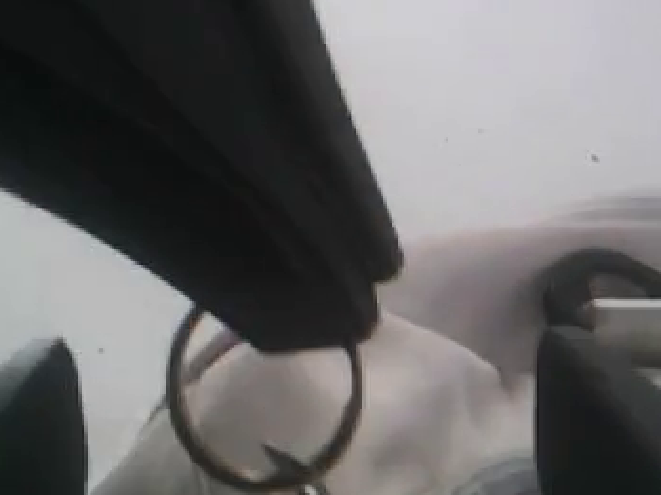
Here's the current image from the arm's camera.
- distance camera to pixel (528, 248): 0.292m.
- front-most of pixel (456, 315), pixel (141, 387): Pixel (456, 315).
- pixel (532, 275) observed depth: 0.289m.
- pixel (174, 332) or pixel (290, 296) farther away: Pixel (174, 332).
